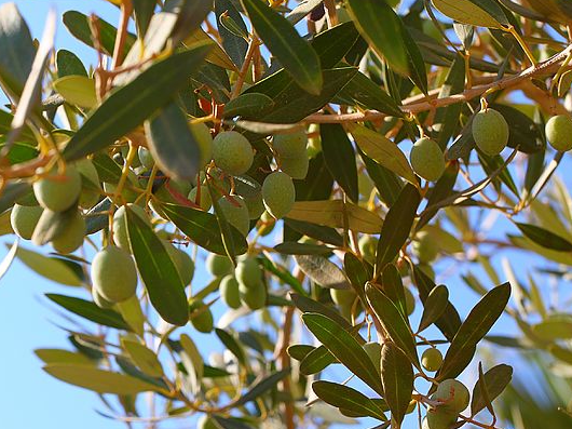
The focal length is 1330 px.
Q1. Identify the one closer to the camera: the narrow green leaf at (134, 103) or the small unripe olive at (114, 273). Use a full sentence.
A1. When the narrow green leaf at (134, 103) and the small unripe olive at (114, 273) are compared by distance to the camera, the closer is the narrow green leaf.

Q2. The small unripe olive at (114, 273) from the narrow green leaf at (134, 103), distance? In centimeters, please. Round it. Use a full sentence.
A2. distance from the small unripe olive at (114, 273) to the narrow green leaf at (134, 103) is roughly 8 cm

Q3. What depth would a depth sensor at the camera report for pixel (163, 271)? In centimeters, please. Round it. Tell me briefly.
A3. Pixel (163, 271) appears at a camera distance of 49 cm.

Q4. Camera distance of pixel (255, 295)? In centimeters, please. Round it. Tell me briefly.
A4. In camera coordinates, pixel (255, 295) has a depth of 73 cm.

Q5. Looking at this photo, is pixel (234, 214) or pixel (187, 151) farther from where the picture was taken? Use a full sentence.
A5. Of the two, pixel (234, 214) and pixel (187, 151), the farther is pixel (234, 214).

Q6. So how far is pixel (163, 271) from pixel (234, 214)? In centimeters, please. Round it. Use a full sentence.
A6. The segment joining pixel (163, 271) and pixel (234, 214) has a length of 5 cm.

